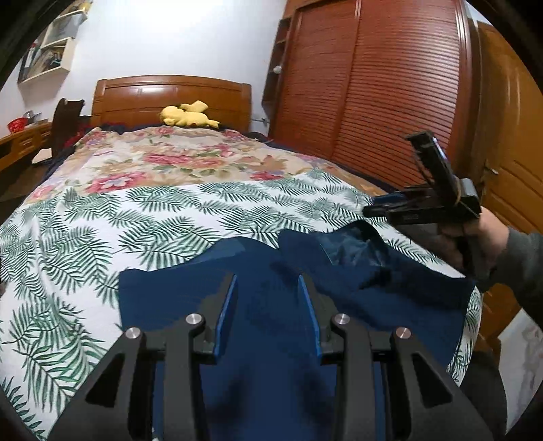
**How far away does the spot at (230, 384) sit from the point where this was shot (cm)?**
13.5

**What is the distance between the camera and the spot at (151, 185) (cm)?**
52.3

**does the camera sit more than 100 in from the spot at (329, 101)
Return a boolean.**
False

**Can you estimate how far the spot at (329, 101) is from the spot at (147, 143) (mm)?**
1161

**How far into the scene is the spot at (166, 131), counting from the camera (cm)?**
122.0

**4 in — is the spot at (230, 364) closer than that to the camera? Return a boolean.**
False

